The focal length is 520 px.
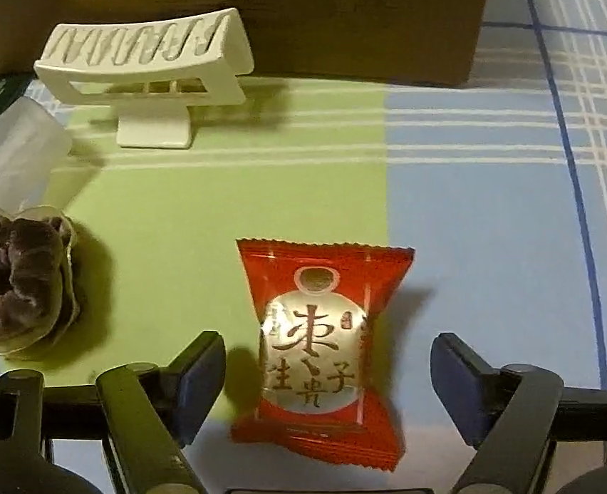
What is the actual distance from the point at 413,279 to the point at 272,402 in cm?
7.3

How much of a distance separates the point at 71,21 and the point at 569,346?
235mm

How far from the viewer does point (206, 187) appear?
0.675ft

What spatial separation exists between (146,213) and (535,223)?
0.490 ft

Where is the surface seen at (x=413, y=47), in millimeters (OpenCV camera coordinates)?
(42, -77, 193)

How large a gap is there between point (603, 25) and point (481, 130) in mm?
101

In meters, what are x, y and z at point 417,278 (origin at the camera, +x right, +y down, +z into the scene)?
(0.039, 0.011, 0.181)

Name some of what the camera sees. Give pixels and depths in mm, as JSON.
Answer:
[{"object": "red candy packet", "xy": [321, 351], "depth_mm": 128}]

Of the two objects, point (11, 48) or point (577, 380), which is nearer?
point (577, 380)

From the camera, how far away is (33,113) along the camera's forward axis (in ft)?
0.65

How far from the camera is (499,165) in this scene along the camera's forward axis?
19.5 centimetres

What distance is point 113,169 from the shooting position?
8.48 inches

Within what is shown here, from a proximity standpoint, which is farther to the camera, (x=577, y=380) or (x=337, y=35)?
(x=337, y=35)

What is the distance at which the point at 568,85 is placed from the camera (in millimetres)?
206

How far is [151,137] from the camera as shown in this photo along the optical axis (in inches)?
8.47

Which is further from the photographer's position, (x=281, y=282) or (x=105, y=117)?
(x=105, y=117)

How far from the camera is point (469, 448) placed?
6.13 inches

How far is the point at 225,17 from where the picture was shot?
18.0 cm
